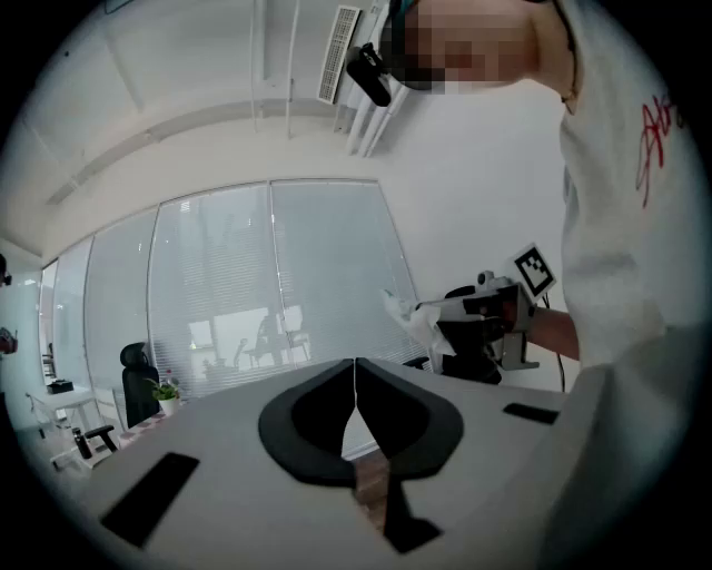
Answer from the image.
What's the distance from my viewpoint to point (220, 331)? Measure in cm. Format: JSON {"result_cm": 95.4}
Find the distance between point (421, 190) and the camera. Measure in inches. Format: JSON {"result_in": 50.2}
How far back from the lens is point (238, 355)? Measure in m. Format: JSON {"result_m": 0.955}
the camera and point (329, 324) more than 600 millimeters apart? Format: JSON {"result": true}
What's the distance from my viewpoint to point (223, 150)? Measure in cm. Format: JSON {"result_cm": 119.6}
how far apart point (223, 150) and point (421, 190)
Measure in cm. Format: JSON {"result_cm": 201.9}
